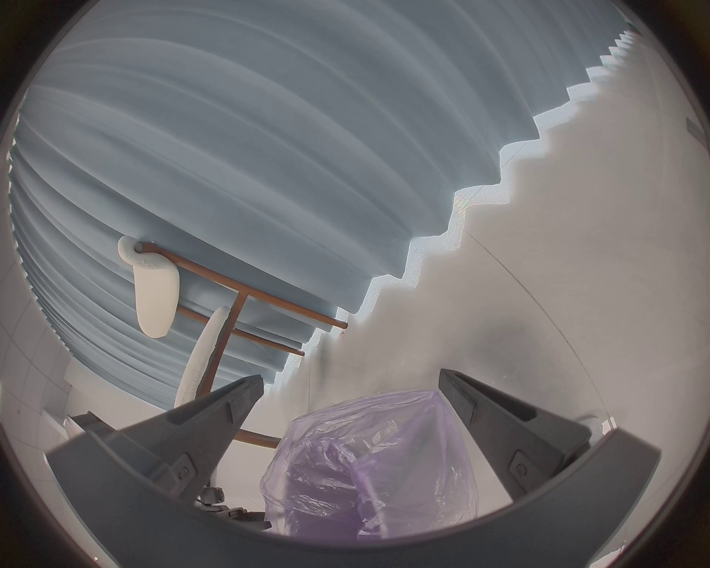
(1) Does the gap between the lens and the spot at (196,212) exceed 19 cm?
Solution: Yes
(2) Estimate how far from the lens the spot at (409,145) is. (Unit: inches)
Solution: 15.2 in
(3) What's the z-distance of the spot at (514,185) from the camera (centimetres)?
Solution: 35.2 cm
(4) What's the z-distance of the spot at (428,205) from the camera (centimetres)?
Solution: 42.2 cm
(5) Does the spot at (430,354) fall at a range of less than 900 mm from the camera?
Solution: Yes
